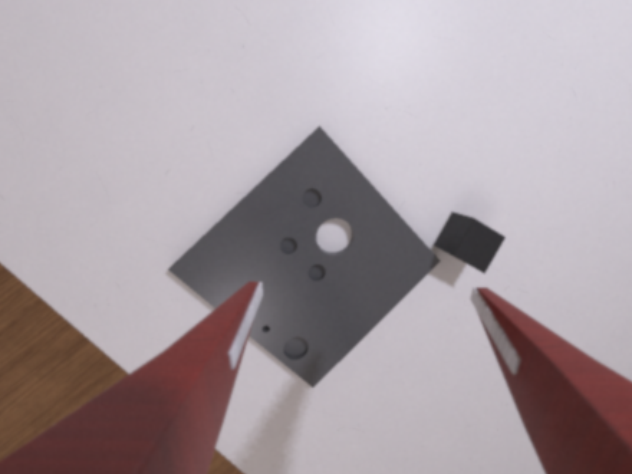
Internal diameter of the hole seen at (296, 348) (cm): 2cm
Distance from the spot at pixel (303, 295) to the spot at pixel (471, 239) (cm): 13cm
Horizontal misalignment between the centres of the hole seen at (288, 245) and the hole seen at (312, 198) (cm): 4cm
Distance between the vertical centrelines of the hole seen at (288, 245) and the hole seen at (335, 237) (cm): 3cm
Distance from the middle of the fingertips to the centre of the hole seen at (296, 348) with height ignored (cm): 9cm
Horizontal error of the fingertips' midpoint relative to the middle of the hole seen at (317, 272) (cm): 3cm
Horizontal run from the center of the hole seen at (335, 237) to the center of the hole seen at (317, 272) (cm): 3cm
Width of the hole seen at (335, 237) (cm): 3cm
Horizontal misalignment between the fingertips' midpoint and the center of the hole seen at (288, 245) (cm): 3cm
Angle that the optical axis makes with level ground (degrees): 75°
